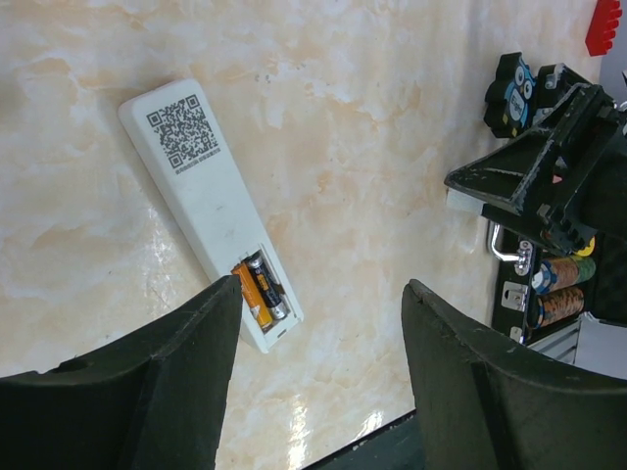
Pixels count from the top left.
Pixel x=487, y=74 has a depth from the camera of 39.2 cm.
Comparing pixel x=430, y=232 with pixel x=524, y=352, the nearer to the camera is pixel x=524, y=352.
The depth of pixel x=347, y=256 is 30.3 cm.
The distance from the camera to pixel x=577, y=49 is 52.7 cm.
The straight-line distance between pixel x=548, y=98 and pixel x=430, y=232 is 19.5 cm.
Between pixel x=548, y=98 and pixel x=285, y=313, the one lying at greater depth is pixel x=548, y=98.
